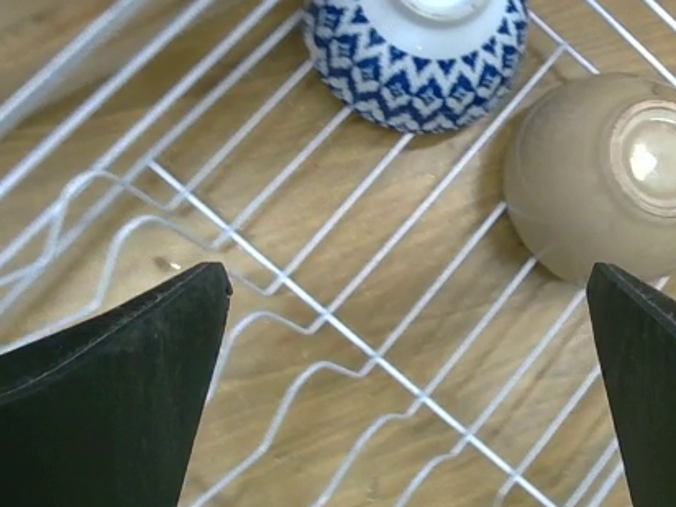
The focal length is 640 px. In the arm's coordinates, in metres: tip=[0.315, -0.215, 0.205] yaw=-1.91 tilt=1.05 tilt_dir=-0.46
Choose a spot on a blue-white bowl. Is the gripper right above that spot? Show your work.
Blue-white bowl: at (417, 38)
Where the gripper would land: (347, 291)
Error right in the image ≈ 0.023 m
Error up in the image ≈ 0.109 m
Image right, in the arm's axes = (cos(yaw), sin(yaw)) = (cos(-1.91), sin(-1.91)) = (-0.333, -0.943)
Image up, in the arm's axes = (-sin(yaw), cos(yaw)) = (0.943, -0.333)
Move = error right × image right + error up × image up = 0.023 × (-0.333, -0.943) + 0.109 × (0.943, -0.333) = (0.095, -0.058) m
Goal = tip + move = (0.315, -0.215) + (0.095, -0.058) = (0.410, -0.273) m
Length of the move = √(0.095² + (-0.058)²) = 0.111 m
Lined up (within 0.02 m)? 0.111 ≥ 0.02, so no
